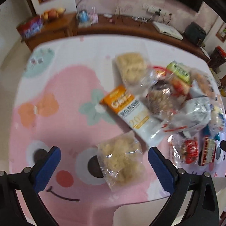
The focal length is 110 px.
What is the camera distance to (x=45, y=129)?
17.2 cm

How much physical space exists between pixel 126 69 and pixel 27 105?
227 mm

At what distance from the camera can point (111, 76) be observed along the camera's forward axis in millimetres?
214

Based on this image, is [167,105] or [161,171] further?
[167,105]

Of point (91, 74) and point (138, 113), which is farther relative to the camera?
point (91, 74)

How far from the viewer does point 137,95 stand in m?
0.186

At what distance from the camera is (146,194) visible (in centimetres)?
15.2

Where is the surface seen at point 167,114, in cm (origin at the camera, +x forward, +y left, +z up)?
(15.6, -8.9, -0.2)

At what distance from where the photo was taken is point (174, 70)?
0.219 metres

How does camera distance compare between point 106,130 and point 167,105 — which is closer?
point 167,105

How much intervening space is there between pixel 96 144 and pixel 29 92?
19.5 centimetres

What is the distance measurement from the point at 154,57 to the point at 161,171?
0.897 feet

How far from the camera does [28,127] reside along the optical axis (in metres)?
0.170

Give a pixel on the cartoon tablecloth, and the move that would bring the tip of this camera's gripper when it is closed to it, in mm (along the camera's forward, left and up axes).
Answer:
(55,121), offset (50, 95, 25)

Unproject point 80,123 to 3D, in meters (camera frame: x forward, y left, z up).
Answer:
(0.182, 0.058, -0.019)

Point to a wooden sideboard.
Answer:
[121, 22]

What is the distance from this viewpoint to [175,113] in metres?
0.157

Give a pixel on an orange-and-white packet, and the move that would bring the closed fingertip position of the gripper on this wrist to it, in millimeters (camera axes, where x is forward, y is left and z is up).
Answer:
(130,111), offset (41, -39, 43)

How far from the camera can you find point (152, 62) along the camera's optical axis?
0.787 ft

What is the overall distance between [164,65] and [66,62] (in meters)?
0.248
